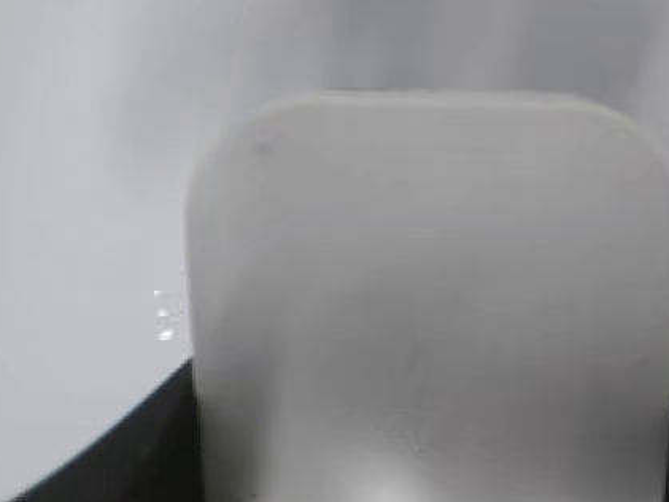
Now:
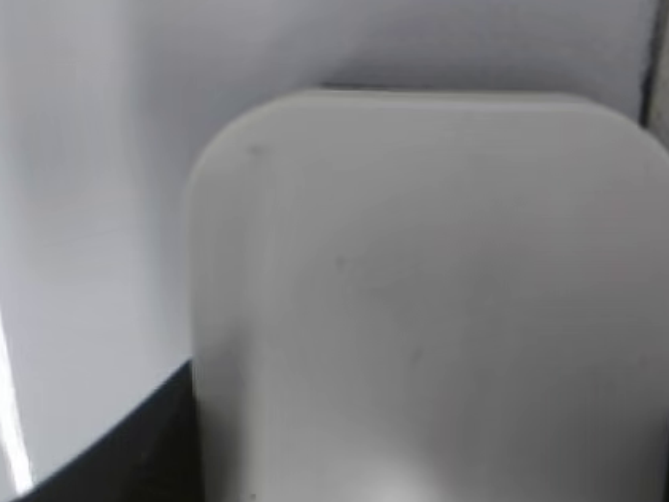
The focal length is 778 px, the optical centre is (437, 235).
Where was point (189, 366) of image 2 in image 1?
on the gripper
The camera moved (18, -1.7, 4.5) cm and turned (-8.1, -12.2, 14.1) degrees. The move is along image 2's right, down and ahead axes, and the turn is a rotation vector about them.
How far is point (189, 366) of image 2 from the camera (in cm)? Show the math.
Match in image 1: it moves with the camera, so can't triangulate
Estimated depth: about 10.8 cm
